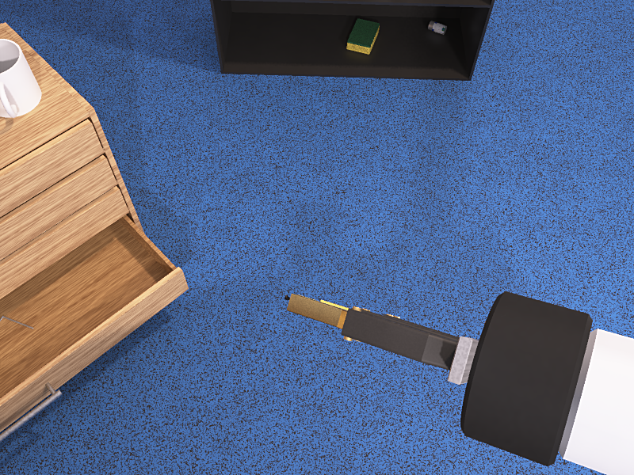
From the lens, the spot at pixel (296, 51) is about 1.82 m away.
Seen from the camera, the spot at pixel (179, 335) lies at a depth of 1.35 m.
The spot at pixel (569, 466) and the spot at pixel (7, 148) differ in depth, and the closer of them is the spot at pixel (7, 148).
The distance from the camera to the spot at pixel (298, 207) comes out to 1.54 m.
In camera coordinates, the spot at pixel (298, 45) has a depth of 1.83 m.
